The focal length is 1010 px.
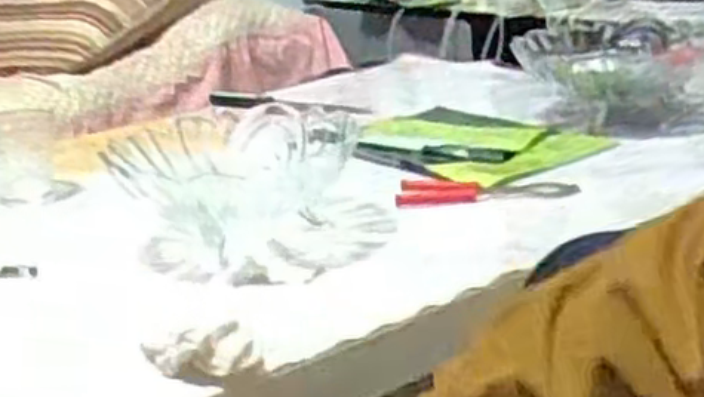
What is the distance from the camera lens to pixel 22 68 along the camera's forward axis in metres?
1.972

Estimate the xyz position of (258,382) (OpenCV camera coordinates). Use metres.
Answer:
(-0.058, 0.115, 0.634)

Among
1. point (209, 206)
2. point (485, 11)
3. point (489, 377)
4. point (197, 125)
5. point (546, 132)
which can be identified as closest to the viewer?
point (489, 377)

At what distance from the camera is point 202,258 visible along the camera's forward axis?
84.2 centimetres

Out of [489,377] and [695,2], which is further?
[695,2]

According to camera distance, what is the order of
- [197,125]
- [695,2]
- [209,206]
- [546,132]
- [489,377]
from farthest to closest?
[695,2]
[546,132]
[197,125]
[209,206]
[489,377]

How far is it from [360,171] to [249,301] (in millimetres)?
282

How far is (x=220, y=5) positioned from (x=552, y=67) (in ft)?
3.324

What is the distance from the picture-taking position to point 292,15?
199.1 centimetres

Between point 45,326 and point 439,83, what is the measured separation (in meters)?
0.789

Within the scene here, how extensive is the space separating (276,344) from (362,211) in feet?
0.601

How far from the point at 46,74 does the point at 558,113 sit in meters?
1.078

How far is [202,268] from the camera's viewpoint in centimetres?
82.7

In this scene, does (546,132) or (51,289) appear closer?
(51,289)

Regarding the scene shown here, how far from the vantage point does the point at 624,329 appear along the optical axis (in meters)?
0.389

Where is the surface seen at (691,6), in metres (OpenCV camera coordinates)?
(0.594, -0.337, 1.803)

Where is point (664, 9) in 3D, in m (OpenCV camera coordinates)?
(0.582, -0.353, 1.916)

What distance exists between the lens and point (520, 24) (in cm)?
191.8

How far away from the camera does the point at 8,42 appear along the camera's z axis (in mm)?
2096

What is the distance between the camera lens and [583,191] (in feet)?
3.108

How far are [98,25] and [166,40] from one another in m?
0.150

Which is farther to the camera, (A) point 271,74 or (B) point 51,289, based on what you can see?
(A) point 271,74

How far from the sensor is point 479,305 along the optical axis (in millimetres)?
709
